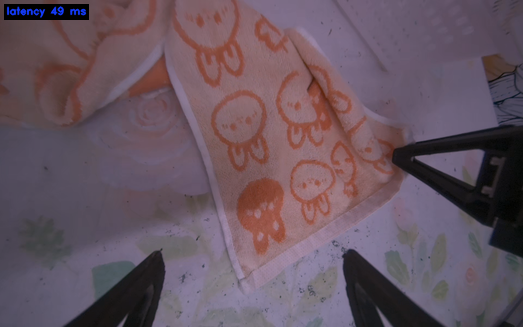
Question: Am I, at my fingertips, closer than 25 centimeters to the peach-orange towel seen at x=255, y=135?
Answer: yes

